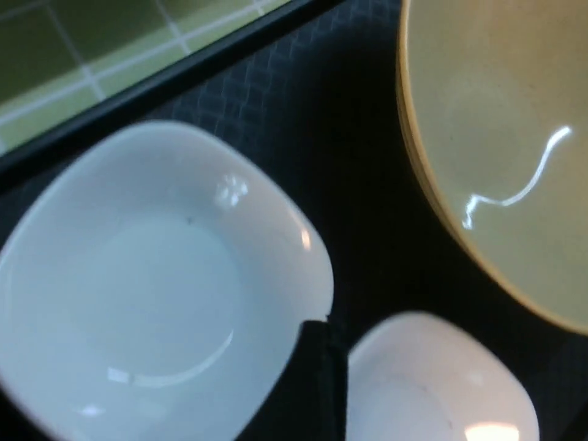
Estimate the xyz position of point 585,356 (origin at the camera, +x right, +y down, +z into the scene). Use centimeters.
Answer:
(17.9, 8.4, 34.2)

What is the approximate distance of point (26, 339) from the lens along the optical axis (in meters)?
0.206

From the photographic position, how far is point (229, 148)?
27.0 centimetres

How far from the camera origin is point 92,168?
22.2 centimetres

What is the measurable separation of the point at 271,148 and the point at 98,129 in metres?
0.082

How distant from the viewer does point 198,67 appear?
268mm

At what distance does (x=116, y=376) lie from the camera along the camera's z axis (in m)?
0.223

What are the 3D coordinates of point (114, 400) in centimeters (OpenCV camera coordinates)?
(-7.1, 7.1, 21.8)

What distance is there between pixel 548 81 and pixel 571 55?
0.017 metres

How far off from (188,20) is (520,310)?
246 millimetres

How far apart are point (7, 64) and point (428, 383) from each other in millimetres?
251

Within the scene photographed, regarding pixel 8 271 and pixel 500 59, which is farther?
pixel 500 59

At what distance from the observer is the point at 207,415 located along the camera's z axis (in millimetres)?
232

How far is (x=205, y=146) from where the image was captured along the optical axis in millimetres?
242

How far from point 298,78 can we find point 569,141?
0.161 m

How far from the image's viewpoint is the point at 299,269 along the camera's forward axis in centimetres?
25.1

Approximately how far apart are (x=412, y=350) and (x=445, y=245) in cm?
6.5

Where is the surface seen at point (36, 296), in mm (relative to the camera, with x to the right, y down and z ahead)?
(-99, 29, 213)

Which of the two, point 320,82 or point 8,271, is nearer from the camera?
point 8,271

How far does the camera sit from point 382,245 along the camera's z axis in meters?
0.297
